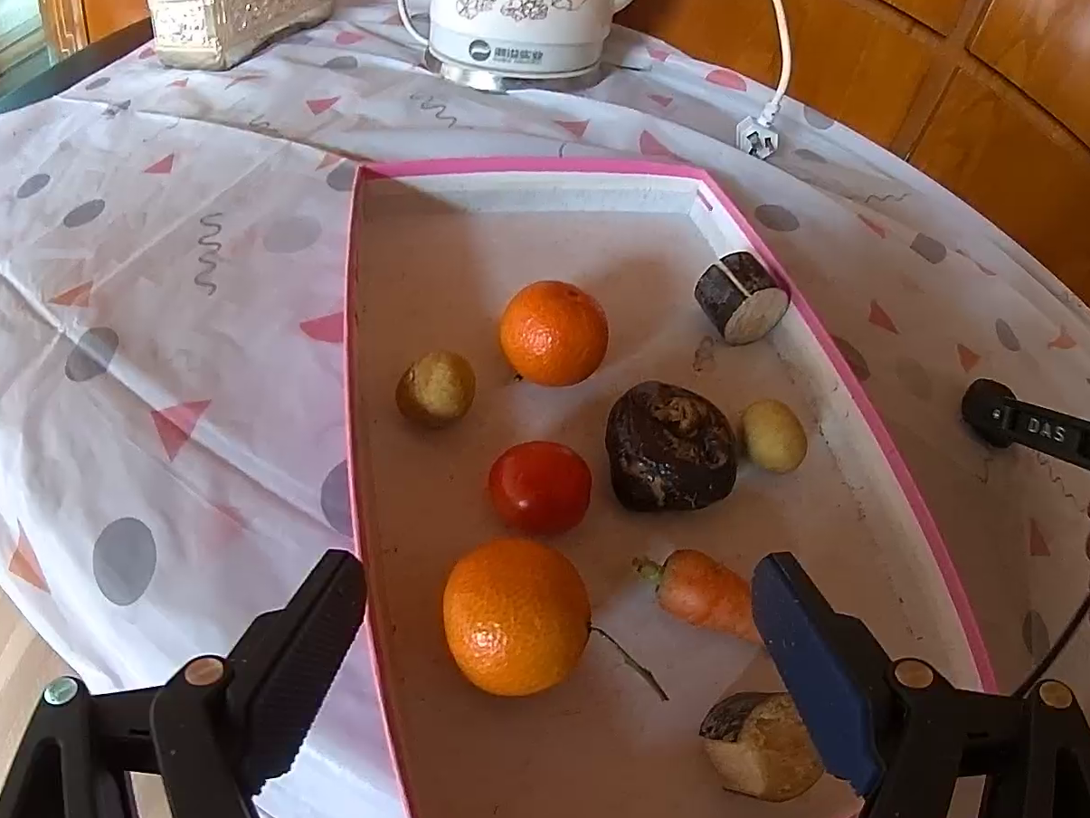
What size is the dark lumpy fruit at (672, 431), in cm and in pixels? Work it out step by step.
Actual size ~ 4.2 cm
Endpoints: (672, 385), (672, 511)
Size in the image = 511 - 385 = 126 px
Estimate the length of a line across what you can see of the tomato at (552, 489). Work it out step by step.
Actual size ~ 3.1 cm
Endpoints: (486, 483), (591, 494)
Size in the image = sqrt((591 - 486)**2 + (494 - 483)**2) = 106 px
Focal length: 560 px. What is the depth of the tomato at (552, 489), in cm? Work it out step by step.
Distance = focal length * actual size / size in the image = 560 * 3.1 / 106 = 16.4 cm
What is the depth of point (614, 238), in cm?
26.9
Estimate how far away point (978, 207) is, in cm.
39.9
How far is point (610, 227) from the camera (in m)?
0.27
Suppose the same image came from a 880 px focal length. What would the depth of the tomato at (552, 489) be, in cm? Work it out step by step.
Distance = focal length * actual size / size in the image = 880 * 3.1 / 106 = 25.7 cm
